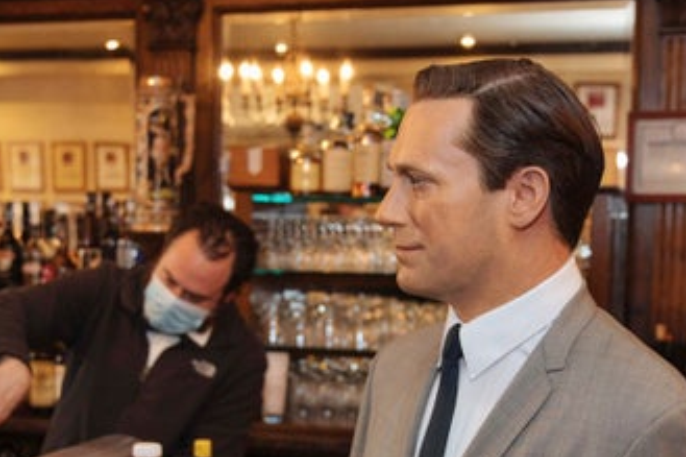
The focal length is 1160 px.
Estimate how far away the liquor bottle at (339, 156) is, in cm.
466.0
